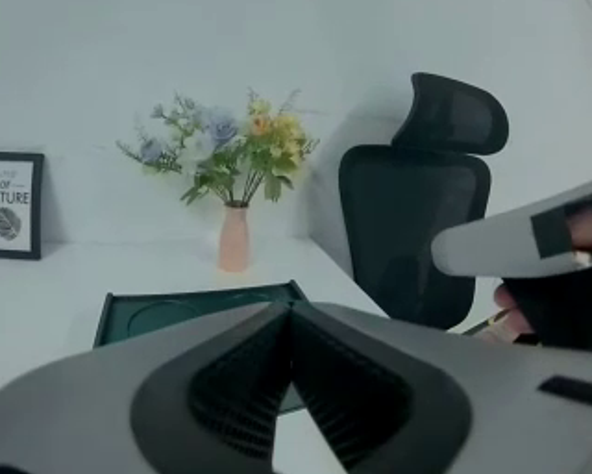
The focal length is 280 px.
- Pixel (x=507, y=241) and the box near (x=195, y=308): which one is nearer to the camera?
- Pixel (x=507, y=241) is closer to the camera.
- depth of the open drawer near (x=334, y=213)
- I can't spot any open drawer.
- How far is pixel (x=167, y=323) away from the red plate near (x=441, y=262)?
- No red plate in view, so I can't say.
